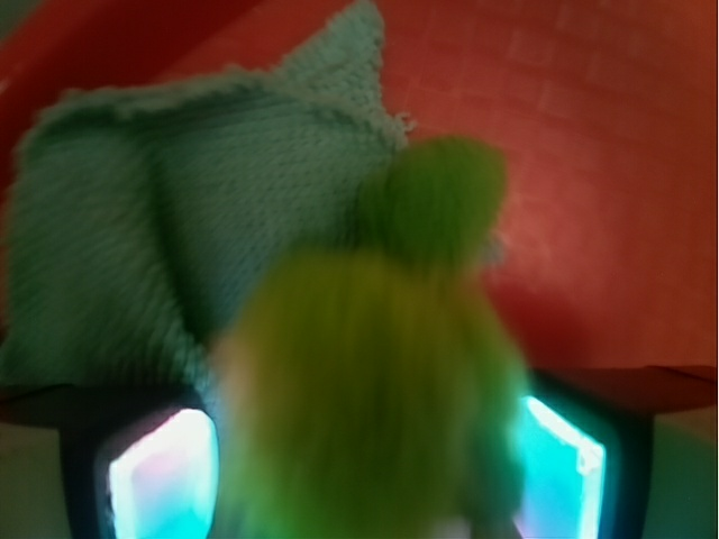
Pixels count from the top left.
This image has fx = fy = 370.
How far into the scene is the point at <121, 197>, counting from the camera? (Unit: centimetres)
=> 5.9 cm.
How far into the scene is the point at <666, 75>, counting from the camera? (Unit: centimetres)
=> 7.1 cm.
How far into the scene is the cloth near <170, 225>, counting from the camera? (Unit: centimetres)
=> 6.1 cm.
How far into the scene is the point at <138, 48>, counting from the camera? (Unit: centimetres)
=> 6.7 cm.
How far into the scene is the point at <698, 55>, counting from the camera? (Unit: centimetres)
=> 7.1 cm.
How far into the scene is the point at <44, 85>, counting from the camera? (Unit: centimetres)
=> 6.2 cm.
